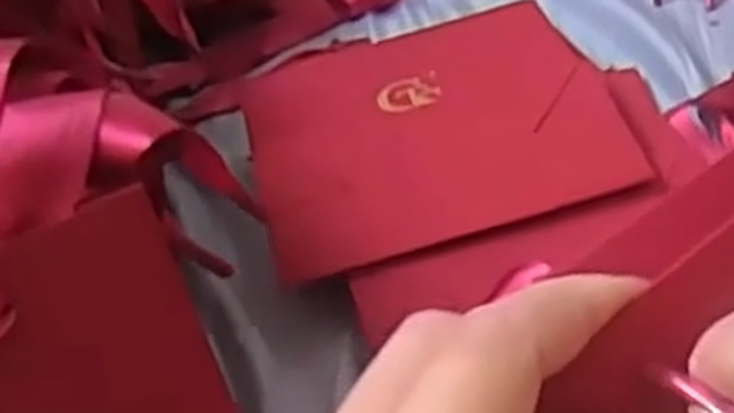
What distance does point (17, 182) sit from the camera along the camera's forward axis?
0.256 m

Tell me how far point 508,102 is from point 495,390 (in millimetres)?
275

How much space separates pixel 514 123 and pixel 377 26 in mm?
175

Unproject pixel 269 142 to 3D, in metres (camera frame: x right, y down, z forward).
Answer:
(-0.038, -0.026, 0.455)

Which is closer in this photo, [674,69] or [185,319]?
[185,319]

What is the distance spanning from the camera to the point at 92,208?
0.859 ft

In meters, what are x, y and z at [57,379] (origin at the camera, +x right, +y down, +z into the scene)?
(-0.070, 0.039, 0.268)

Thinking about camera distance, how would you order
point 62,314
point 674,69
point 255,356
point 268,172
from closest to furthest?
point 62,314 → point 255,356 → point 268,172 → point 674,69

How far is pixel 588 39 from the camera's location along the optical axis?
1.812 feet

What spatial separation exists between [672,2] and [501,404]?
0.429 m

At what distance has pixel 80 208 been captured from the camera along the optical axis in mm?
262

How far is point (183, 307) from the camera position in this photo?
0.281 meters

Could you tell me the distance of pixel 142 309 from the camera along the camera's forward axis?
27.4cm

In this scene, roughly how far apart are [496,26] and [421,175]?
0.109 meters

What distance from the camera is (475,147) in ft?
1.400

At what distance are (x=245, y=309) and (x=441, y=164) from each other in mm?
89

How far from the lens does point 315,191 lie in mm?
420

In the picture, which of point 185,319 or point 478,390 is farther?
point 185,319

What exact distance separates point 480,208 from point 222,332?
10.1 centimetres

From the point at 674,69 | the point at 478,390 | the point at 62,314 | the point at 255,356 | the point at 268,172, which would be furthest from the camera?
the point at 674,69

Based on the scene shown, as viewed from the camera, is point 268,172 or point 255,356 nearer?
point 255,356

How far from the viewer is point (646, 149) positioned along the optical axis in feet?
1.378

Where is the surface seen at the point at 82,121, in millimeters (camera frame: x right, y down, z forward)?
(-64, -19, 264)
